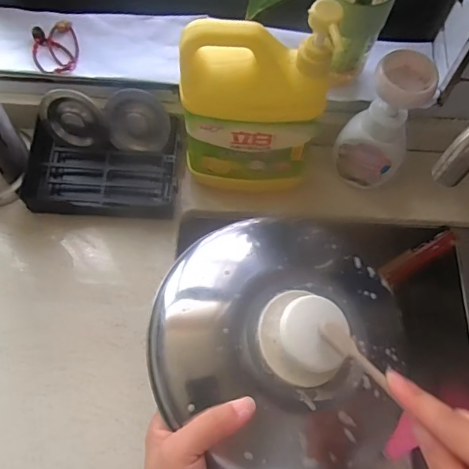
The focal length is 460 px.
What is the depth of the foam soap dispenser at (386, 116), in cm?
54.4
